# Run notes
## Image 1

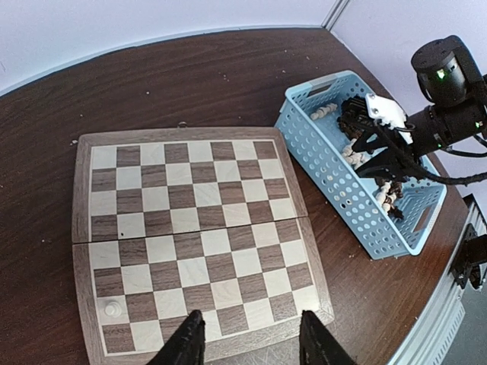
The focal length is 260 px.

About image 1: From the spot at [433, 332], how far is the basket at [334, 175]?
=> 36.5 cm.
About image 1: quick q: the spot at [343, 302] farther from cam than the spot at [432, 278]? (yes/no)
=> No.
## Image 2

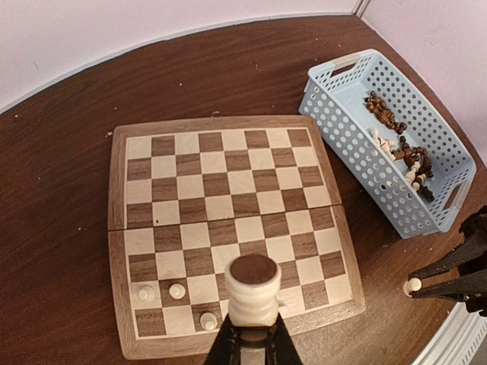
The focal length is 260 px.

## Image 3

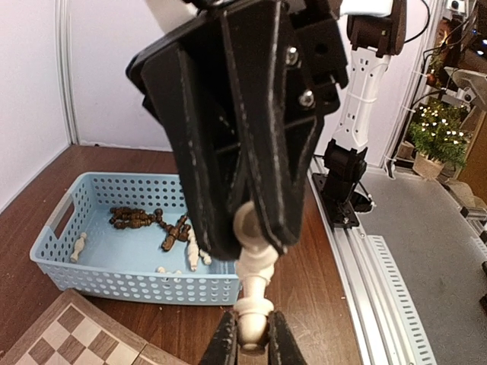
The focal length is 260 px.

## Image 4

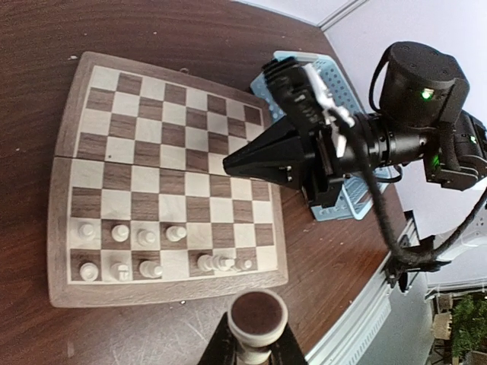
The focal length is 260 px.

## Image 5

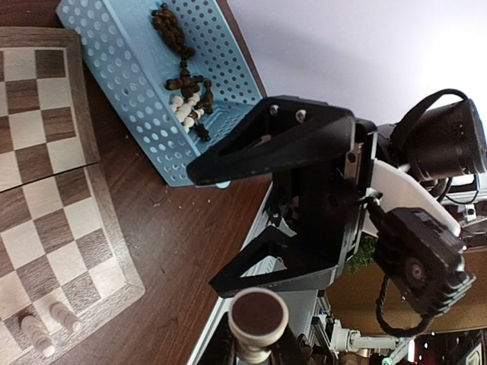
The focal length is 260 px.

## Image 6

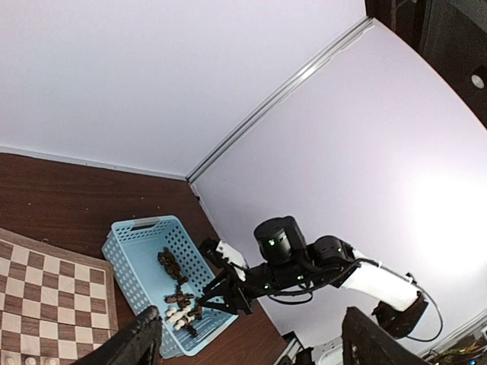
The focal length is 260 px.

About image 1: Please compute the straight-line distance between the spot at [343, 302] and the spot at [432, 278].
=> 23.6 cm.
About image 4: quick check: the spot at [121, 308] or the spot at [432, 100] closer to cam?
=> The spot at [432, 100].
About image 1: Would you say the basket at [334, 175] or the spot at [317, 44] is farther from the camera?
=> The spot at [317, 44].
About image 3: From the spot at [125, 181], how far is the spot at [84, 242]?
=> 13.0 cm.
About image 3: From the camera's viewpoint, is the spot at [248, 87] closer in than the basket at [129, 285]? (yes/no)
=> Yes.
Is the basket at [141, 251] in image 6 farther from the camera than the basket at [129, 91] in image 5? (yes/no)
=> Yes.
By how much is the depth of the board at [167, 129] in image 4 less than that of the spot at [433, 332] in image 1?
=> 5.8 cm.
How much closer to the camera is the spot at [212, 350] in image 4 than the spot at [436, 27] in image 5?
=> 36.4 cm.
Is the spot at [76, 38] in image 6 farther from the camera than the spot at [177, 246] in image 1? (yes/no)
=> Yes.
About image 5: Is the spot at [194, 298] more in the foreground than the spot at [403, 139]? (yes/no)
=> No.
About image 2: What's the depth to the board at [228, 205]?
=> 29.3 cm.
